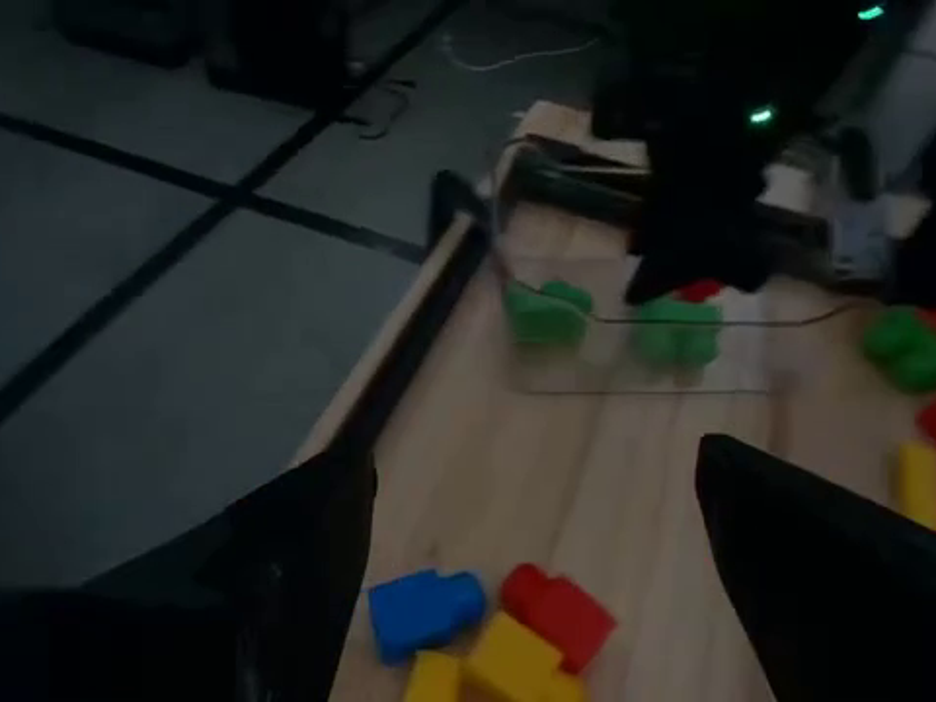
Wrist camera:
**By how much should the gripper move forward to bring its tips level with the yellow bar located at (921, 484), in mm?**
261 millimeters.

**Which way is the yellow bar located at (921, 484), left or right of the gripper jaws?**
Right.

